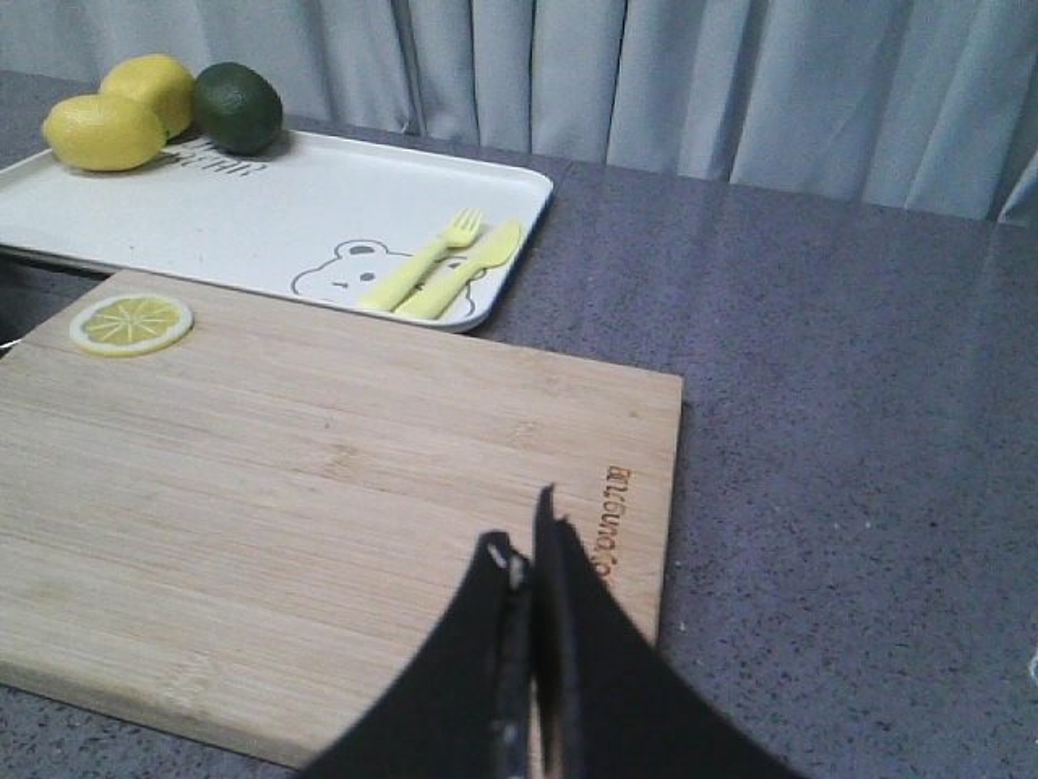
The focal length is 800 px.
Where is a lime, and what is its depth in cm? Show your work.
Pixel: (239, 112)
Opposite edges: (208, 135), (263, 80)
Size in the image = √((263 − 208)² + (135 − 80)²) = 78 px
True size ≈ 6.2 cm
Depth = focal length × true size / size in the image = 800 × 6.2 / 78 = 63.6 cm
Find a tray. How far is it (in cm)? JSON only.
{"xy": [312, 219], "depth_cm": 57.9}
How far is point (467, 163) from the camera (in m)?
0.673
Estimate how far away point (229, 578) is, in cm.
29.1
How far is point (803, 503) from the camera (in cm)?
37.2
